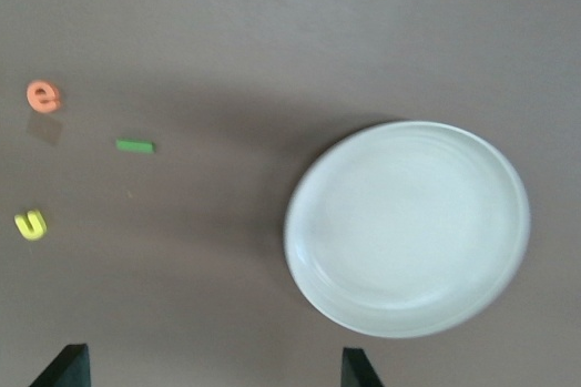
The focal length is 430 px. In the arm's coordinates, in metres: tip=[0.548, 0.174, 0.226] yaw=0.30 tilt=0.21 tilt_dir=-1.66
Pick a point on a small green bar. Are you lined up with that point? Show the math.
Small green bar: at (132, 145)
Where the gripper would land: (253, 187)
Error right in the picture ≈ -0.106 m
Error up in the picture ≈ 0.038 m
Picture right, in the arm's axes = (cos(yaw), sin(yaw)) = (cos(0.30), sin(0.30)) = (0.955, 0.296)
Picture up, in the arm's axes = (-sin(yaw), cos(yaw)) = (-0.296, 0.955)
Move = error right × picture right + error up × picture up = -0.106 × (0.955, 0.296) + 0.038 × (-0.296, 0.955) = (-0.112, 0.005) m
Goal = tip + move = (0.548, 0.174) + (-0.112, 0.005) = (0.436, 0.179) m
Distance to move = √((-0.112)² + 0.005²) = 0.112 m
Lined up (within 0.02 m)? 0.112 ≥ 0.02, so no
